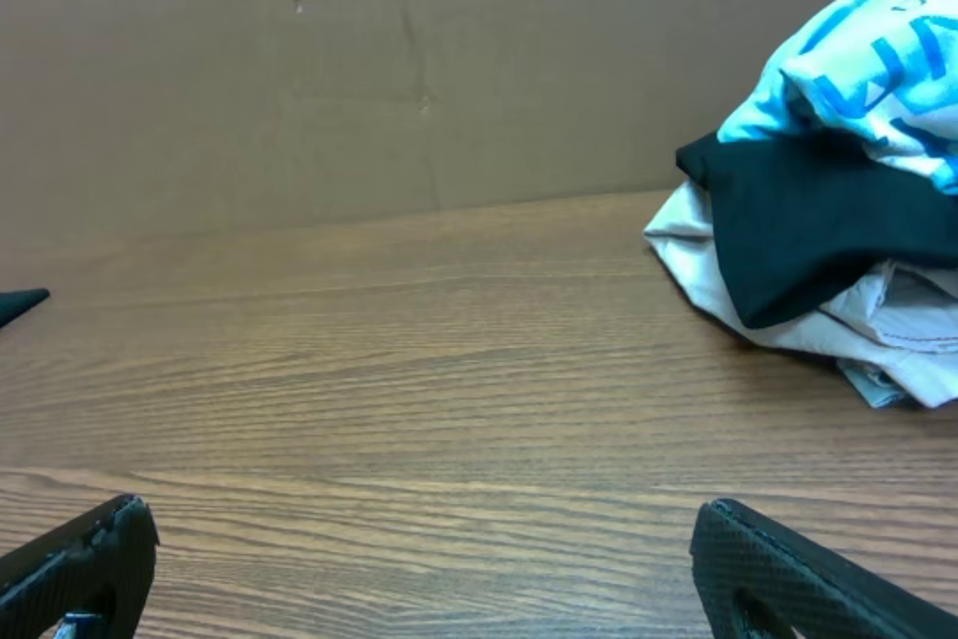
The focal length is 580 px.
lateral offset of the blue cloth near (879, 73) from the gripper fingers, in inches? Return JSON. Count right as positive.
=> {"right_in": 8.8}
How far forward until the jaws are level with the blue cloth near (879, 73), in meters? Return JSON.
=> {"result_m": 0.234}
